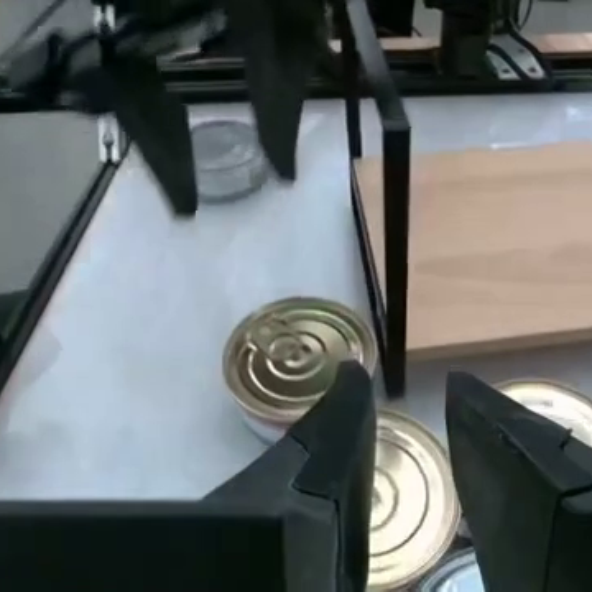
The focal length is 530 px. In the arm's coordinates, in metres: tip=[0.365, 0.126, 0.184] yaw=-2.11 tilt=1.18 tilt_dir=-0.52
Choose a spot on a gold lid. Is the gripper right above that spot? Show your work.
Gold lid: pixel (393, 484)
Spot straight below the gripper: below the picture
Offset right in the picture ~ -0.004 m
Offset up in the picture ~ 0.049 m
Picture right, in the arm's axes = (cos(yaw), sin(yaw)) = (cos(-2.11), sin(-2.11)) = (-0.513, -0.858)
Picture up, in the arm's axes = (-sin(yaw), cos(yaw)) = (0.858, -0.513)
Move = offset right * picture right + offset up * picture up = -0.004 * (-0.513, -0.858) + 0.049 * (0.858, -0.513) = (0.044, -0.022) m
New position = tip + move = (0.365, 0.126) + (0.044, -0.022) = (0.409, 0.104) m
Length of the move = sqrt(0.044**2 + (-0.022)**2) = 0.049 m
Lined up (within 0.02 m)? 0.049 >= 0.02, so no
